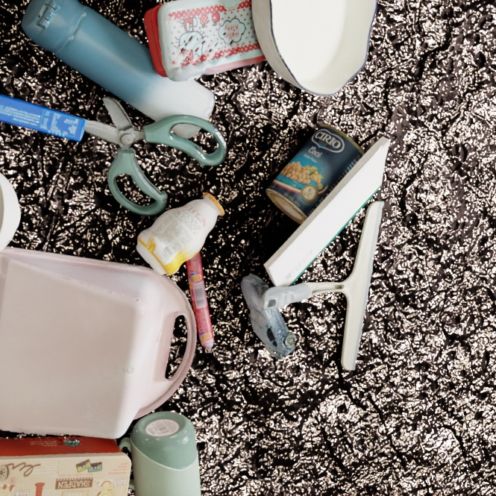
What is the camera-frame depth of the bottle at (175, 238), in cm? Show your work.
Opposite edges: (146, 262), (218, 201)
Physical size across the view ≈ 11.2 cm
Apparent size = √((218 - 146)² + (262 - 201)²) = 94 px
Focal length ≈ 680 px
Depth = focal length × physical size / apparent size = 680 × 11.2 / 94 = 81.0 cm
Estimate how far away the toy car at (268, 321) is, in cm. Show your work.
Opposite edges: (243, 277), (286, 355)
Physical size across the view ≈ 11.5 cm
Apparent size = √((286 - 243)² + (355 - 277)²) = 89 px
Depth = focal length × physical size / apparent size = 680 × 11.5 / 89 = 87.9 cm
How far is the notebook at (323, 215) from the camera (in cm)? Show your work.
Opposite edges: (389, 144), (269, 277)
Physical size across the view ≈ 22.4 cm
Apparent size = √((389 - 269)² + (277 - 144)²) = 179 px
Depth = focal length × physical size / apparent size = 680 × 22.4 / 179 = 85.1 cm
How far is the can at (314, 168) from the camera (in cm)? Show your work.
Opposite edges: (346, 135), (280, 210)
Physical size across the view ≈ 12.5 cm
Apparent size = √((346 - 280)² + (210 - 135)²) = 100 px
Depth = focal length × physical size / apparent size = 680 × 12.5 / 100 = 85.0 cm
